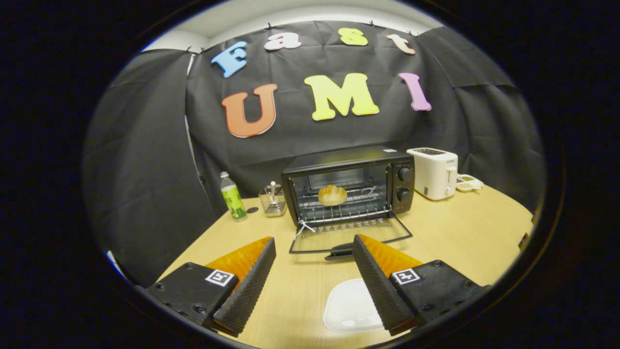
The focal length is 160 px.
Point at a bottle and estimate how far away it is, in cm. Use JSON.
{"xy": [232, 196], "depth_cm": 50.2}
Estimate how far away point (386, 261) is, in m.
0.088
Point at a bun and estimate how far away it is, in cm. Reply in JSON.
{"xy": [332, 195], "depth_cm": 38.9}
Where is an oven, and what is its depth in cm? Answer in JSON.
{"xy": [351, 186], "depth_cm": 56.8}
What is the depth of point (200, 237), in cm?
42.3
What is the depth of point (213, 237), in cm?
42.0
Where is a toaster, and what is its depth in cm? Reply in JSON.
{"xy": [434, 172], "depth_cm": 37.4}
